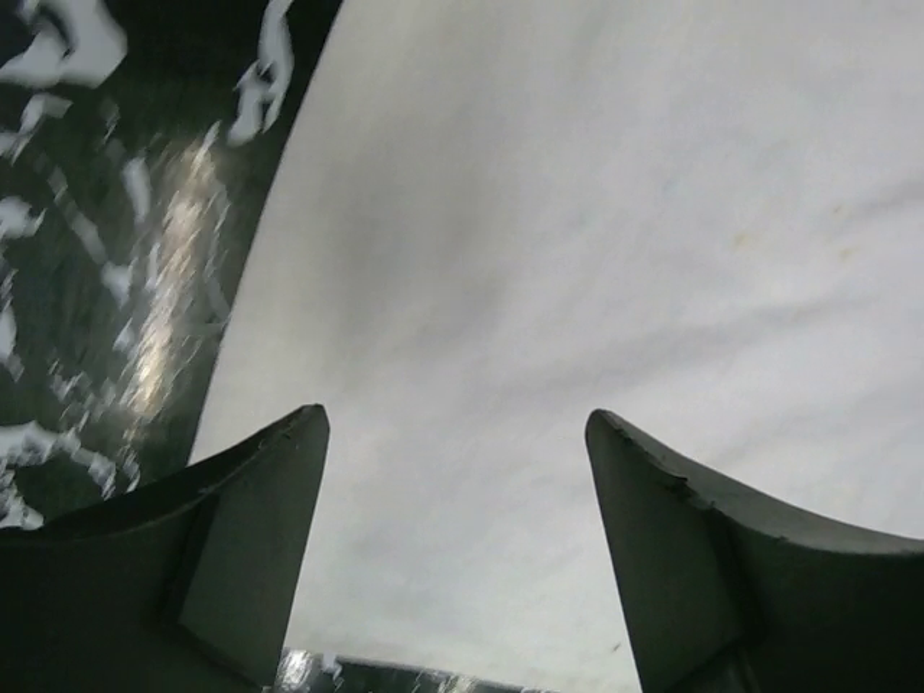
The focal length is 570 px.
Along where the gripper points, the separation between its tips and the cream t-shirt seen at [607, 262] is 0.08 m.
To be in line with the cream t-shirt seen at [607, 262], the fingertips should slide 0.06 m right.
